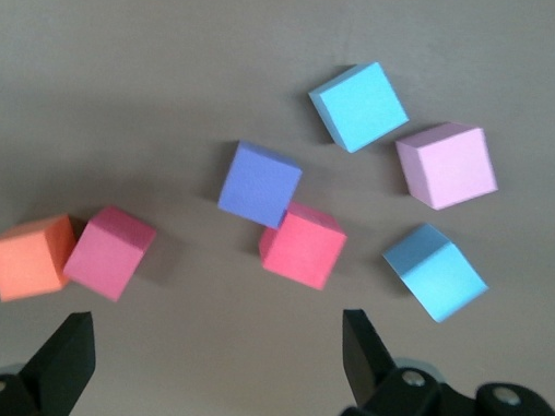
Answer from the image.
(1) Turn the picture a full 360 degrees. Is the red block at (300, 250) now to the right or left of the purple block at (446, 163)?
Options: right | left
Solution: left
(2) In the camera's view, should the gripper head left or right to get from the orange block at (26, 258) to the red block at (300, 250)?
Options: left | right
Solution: right
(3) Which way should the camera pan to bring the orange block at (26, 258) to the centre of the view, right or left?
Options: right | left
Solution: left
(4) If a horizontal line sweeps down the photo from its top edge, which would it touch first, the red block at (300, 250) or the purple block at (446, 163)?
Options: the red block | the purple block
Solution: the purple block
